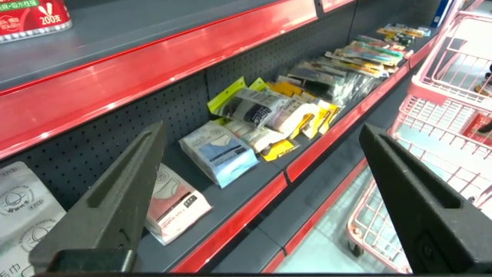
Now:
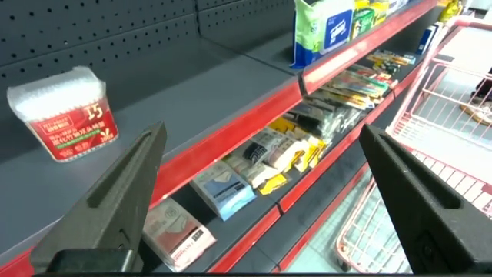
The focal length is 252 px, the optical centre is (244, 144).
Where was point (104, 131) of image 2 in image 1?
[44, 7]
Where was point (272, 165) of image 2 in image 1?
[277, 129]
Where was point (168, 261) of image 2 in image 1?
[155, 230]
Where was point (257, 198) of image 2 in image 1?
[261, 163]
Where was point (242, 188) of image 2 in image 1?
[243, 152]
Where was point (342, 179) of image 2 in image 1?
[352, 160]
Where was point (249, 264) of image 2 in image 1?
[251, 244]
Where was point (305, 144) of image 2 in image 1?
[315, 107]
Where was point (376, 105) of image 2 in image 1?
[390, 74]
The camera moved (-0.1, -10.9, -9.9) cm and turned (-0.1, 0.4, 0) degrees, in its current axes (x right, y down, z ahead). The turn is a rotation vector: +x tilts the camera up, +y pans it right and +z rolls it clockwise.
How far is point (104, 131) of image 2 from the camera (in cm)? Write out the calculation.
In image 1: (44, 7)
Lens distortion: small
Corrected for the turn = (44, 7) rotated by (0.1, -0.4, 0) degrees = (41, 6)
Disparity in y = 6 - 131 = -125 px
Pixels from centre = 6 - 144 = -138 px
Depth = (focal length × move down - pixels from centre × move ahead) / disparity = (252 × (-10.9) - (-138) × (-9.9)) / (-125) = (-2746.8 - 1366.2) / (-125) = -4113 / (-125) = 32.9 cm
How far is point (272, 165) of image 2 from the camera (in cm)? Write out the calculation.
In image 1: (277, 129)
Lens distortion: small
Corrected for the turn = (277, 129) rotated by (0.1, -0.4, 0) degrees = (275, 129)
Disparity in y = 129 - 165 = -36 px
Pixels from centre = 129 - 144 = -15 px
Depth = (focal length × move down - pixels from centre × move ahead) / disparity = (252 × (-10.9) - (-15) × (-9.9)) / (-36) = (-2746.8 - 148.5) / (-36) = -2895.3 / (-36) = 80.4 cm
